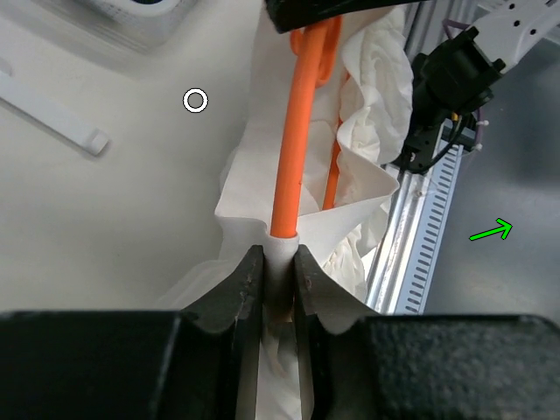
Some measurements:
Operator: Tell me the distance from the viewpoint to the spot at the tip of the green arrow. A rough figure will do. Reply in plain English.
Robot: Roughly 50 centimetres from the viewpoint.
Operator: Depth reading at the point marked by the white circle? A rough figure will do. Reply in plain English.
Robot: The point marked by the white circle sits about 47 centimetres away.
